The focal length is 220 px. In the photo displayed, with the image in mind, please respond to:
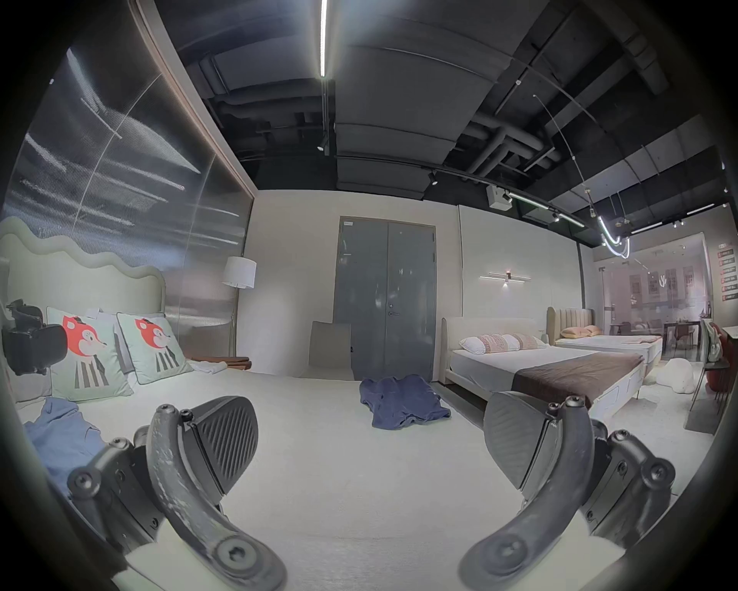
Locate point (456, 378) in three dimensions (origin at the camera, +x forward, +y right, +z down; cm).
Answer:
(246.8, 109.9, 102.8)

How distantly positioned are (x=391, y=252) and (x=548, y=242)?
3.439m

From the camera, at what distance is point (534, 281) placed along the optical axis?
3.284m

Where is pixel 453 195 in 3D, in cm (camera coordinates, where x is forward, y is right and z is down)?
(328.4, 144.2, -170.6)

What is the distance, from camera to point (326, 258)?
2.959m

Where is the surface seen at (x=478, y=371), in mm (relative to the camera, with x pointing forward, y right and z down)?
(2039, 1162, 801)

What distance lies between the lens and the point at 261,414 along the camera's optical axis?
694 millimetres

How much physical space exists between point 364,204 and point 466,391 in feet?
9.707

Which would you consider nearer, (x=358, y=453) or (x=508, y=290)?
(x=358, y=453)

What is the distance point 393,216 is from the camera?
3.130 metres

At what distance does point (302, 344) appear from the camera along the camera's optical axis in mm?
2794

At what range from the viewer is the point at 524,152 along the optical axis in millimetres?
2394

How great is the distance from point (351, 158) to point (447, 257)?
6.456ft

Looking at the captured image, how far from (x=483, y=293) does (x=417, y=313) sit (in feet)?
3.782

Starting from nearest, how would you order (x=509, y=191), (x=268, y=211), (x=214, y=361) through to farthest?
1. (x=214, y=361)
2. (x=509, y=191)
3. (x=268, y=211)

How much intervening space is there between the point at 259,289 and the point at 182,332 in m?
1.340

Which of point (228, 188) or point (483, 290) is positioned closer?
point (228, 188)

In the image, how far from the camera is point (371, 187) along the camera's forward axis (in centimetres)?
298.7

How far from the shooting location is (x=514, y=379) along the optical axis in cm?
144.0

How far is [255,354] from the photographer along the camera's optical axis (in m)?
2.663

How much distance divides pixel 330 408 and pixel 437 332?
2.486 meters

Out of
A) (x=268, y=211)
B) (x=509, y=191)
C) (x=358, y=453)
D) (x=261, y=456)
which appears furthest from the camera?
(x=268, y=211)

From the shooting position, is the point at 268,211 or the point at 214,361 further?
the point at 268,211
